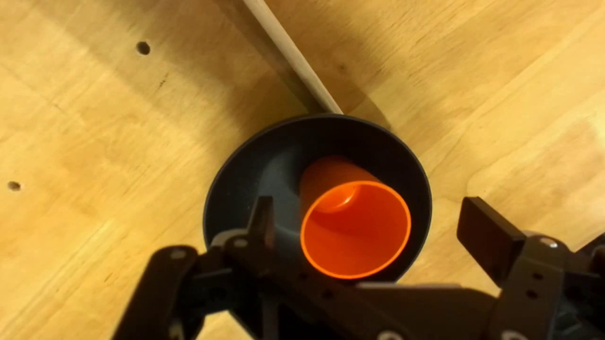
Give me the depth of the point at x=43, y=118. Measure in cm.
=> 26.6 centimetres
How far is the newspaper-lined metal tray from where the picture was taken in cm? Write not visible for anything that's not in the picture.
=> not visible
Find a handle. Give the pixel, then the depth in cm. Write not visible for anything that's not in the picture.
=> x=295, y=56, 25.9 centimetres
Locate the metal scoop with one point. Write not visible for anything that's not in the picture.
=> not visible
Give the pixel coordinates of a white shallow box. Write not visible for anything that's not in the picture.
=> not visible
